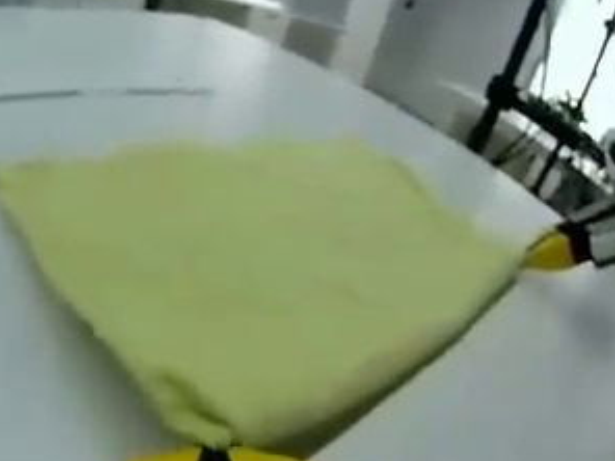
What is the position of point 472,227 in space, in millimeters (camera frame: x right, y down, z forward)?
(155, -5, 392)

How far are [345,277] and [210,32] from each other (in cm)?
80.4

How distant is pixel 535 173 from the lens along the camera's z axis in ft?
6.232

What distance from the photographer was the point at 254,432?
0.129 m

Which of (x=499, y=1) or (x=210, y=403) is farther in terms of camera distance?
(x=499, y=1)

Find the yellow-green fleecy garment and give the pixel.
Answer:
[256, 273]

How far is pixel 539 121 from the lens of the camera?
2.643 feet

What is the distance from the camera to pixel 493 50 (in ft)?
13.754

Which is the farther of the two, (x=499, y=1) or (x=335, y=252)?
(x=499, y=1)

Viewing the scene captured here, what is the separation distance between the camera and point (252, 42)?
2.934ft

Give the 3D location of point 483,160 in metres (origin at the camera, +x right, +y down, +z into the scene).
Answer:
(0.303, -0.119, 0.708)

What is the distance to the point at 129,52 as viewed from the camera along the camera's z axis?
52.6cm

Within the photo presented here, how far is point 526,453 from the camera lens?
0.603 feet

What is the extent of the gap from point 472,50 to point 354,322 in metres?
4.930

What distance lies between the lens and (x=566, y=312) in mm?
340

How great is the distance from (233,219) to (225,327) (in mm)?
88

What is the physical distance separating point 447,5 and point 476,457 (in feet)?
16.987

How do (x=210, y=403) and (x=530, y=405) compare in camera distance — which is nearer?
(x=210, y=403)
